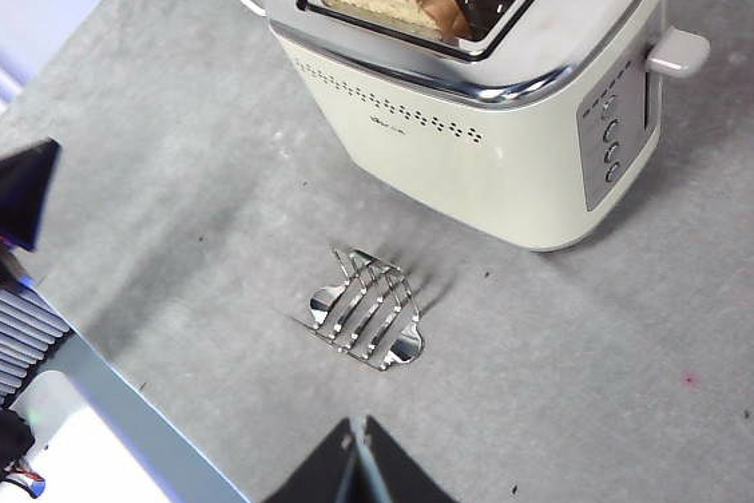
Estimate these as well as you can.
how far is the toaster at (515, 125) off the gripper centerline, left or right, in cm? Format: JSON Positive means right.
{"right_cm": 8.4}
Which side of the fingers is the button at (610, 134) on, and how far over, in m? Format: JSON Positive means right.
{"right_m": 0.152}
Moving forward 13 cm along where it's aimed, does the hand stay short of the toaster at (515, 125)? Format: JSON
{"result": true}
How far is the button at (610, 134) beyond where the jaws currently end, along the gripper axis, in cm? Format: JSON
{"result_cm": 27.6}
